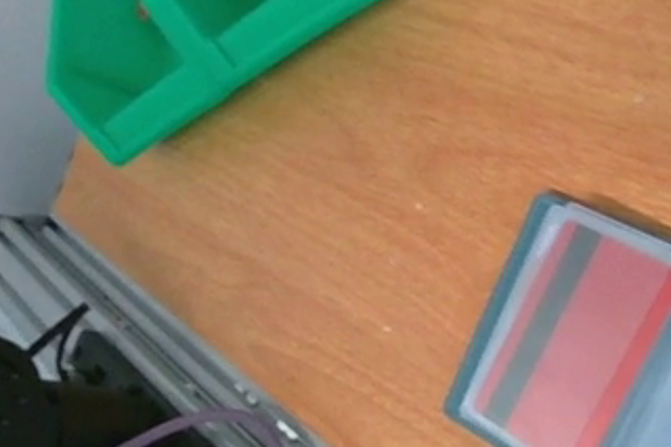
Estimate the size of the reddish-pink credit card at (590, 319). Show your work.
True size ≈ 8.4 cm
Opposite edges: (525, 443), (629, 247)
Apparent size = √((629 − 525)² + (443 − 247)²) = 222 px
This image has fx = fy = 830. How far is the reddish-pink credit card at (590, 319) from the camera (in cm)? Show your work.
Depth = focal length × true size / apparent size = 830 × 8.4 / 222 = 31.4 cm
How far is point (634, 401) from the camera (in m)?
0.295
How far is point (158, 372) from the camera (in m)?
0.511
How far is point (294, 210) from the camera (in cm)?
45.8
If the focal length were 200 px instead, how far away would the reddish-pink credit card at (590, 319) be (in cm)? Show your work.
Depth = focal length × true size / apparent size = 200 × 8.4 / 222 = 7.6 cm
